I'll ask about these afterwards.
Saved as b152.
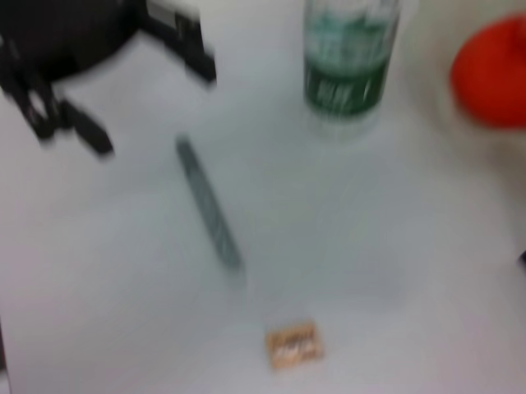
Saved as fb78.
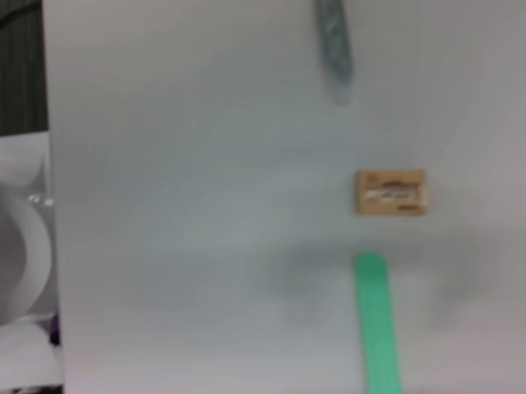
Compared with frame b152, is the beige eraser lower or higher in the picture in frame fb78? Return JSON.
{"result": "higher"}
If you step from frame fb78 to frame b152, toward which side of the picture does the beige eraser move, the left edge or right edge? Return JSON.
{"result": "left edge"}
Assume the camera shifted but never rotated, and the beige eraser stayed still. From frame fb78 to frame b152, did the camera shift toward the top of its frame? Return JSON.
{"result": "yes"}
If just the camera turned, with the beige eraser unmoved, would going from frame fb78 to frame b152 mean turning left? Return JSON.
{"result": "no"}
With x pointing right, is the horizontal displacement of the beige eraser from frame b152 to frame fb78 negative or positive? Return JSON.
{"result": "positive"}
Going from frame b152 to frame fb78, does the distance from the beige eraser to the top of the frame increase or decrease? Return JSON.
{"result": "decrease"}
